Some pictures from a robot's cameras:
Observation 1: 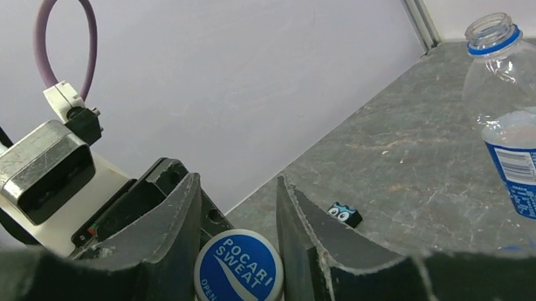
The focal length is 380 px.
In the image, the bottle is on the right.
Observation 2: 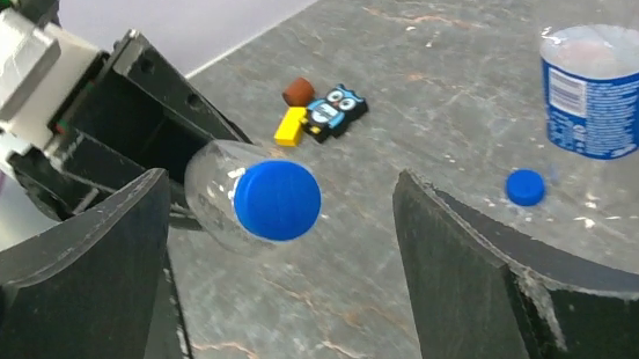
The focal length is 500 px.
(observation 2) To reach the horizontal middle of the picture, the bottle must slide left.
